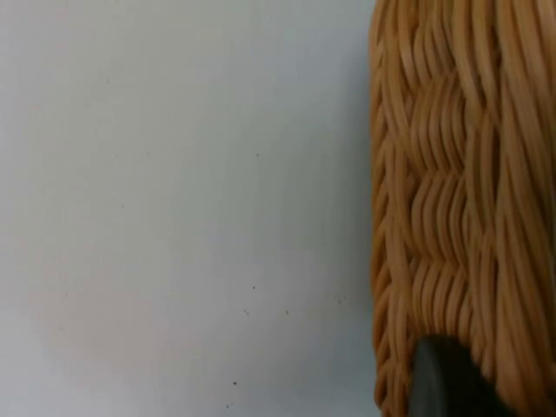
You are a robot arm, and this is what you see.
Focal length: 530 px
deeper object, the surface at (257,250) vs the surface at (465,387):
surface at (257,250)
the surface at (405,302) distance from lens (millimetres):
127
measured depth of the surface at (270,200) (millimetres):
177
